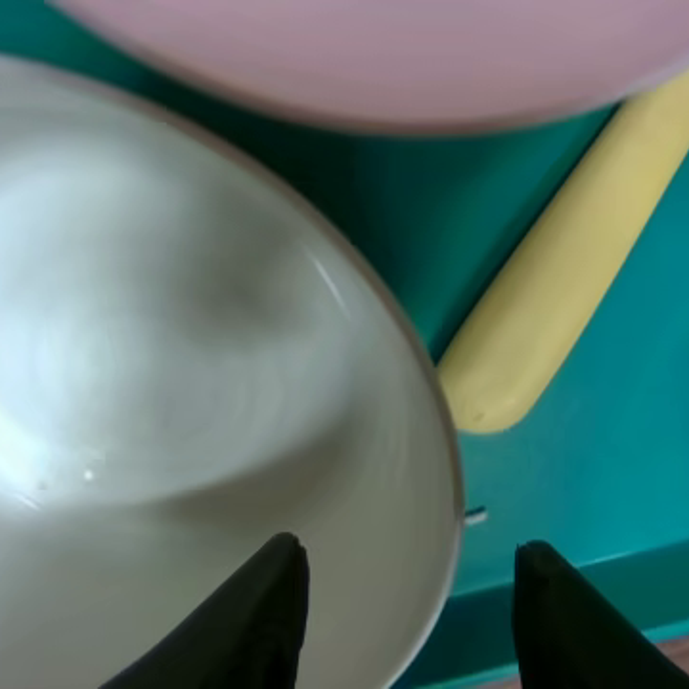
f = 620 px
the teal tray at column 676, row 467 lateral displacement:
right by 6.3 centimetres
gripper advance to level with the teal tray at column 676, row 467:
4.8 centimetres
